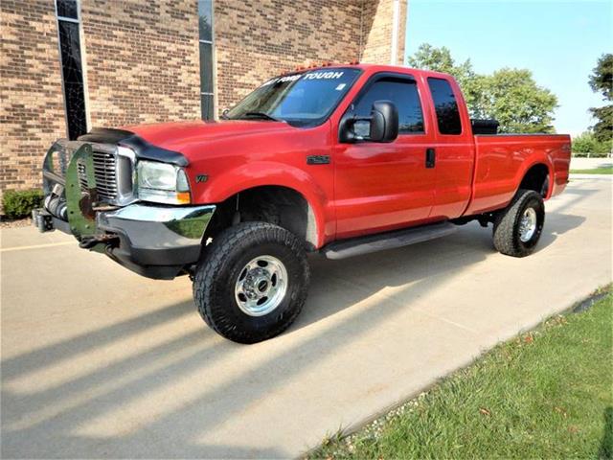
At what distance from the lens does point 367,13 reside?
503 inches

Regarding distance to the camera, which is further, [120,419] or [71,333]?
[71,333]

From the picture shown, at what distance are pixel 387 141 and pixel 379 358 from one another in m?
1.73

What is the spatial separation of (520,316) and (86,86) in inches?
326

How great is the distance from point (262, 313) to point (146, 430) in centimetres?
120

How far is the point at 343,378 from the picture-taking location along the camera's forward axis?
295 cm

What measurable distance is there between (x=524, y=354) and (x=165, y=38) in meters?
8.90

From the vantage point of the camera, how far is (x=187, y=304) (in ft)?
13.4

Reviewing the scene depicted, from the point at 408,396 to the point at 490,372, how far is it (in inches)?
23.8

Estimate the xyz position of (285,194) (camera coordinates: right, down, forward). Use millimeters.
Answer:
(-163, -284, 3613)

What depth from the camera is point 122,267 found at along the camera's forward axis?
16.7ft

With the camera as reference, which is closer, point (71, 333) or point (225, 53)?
point (71, 333)

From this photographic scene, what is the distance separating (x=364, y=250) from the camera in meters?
3.97

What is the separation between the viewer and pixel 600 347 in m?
3.35

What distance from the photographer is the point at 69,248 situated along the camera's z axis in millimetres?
5902

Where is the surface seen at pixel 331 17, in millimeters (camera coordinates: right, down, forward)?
(672, -5613, 12109)

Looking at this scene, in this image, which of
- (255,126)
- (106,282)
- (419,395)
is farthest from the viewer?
(106,282)

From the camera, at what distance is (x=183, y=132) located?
127 inches

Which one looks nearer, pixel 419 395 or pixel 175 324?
pixel 419 395

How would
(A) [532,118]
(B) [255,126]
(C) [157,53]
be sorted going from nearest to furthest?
(B) [255,126] → (C) [157,53] → (A) [532,118]

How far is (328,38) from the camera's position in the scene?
39.8 ft

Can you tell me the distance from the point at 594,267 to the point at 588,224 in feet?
11.7

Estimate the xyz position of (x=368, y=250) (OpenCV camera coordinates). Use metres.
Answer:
(0.54, 0.18, 3.99)
